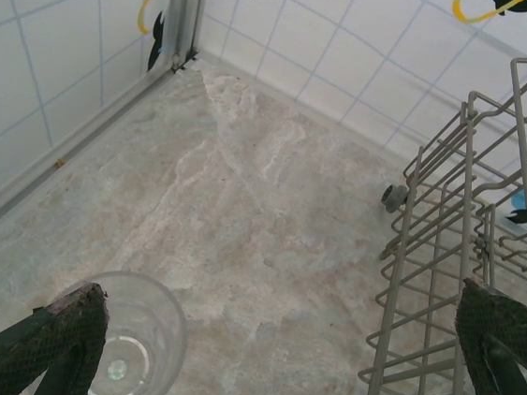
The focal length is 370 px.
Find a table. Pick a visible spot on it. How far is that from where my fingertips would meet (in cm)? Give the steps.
Where the fingertips would meet: pixel (282, 302), depth ~ 9.6 cm
Table: pixel (260, 182), depth ~ 42.0 cm
Ahead = object depth - fingertip depth = 42.0 - 9.6 = 32.4 cm
Right of the fingertips ~ -2.1 cm
Down from the fingertips ~ -2.5 cm
Total distance = sqrt(ahead**2 + right**2 + down**2) = sqrt(32.4**2 + (-2.1)**2 + (-2.5)**2) = 32.6 cm
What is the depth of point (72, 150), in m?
0.426
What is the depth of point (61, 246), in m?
0.312
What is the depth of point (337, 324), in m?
0.348
